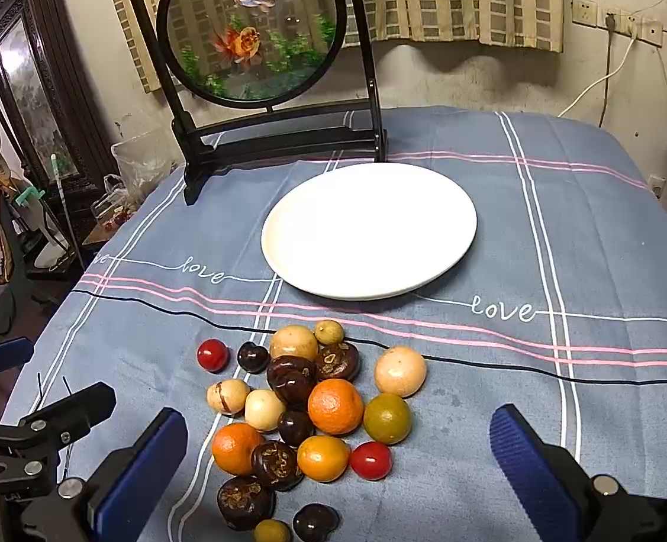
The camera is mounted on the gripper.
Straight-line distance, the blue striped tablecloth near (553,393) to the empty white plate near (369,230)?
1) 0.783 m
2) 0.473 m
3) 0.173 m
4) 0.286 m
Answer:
4
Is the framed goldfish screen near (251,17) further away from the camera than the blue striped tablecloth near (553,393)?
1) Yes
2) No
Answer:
1
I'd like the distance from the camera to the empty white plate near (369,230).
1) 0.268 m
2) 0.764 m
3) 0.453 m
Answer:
3
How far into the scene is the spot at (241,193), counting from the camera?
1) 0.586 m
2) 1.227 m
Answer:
1
